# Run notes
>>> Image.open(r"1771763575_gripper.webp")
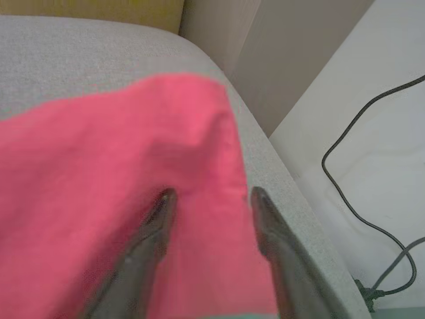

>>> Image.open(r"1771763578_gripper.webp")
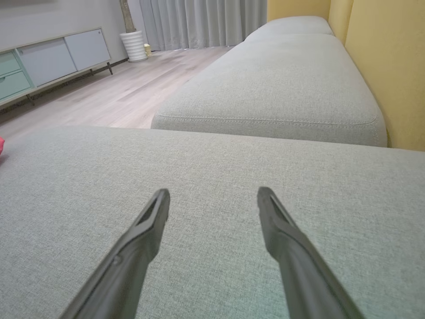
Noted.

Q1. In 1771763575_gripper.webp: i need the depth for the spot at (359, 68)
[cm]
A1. Somewhere near 41.1cm.

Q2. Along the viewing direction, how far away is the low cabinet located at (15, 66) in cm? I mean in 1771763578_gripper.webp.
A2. Estimated at 176.2cm.

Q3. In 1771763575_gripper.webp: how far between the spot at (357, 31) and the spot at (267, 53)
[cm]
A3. Best guess: 18.2cm.

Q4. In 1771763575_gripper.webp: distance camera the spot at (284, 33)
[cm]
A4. It's about 34.9cm away.

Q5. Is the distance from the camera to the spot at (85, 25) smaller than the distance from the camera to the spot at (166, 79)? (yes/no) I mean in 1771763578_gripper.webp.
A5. No

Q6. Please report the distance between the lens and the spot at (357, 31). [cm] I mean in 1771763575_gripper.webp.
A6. Somewhere near 40.1cm.

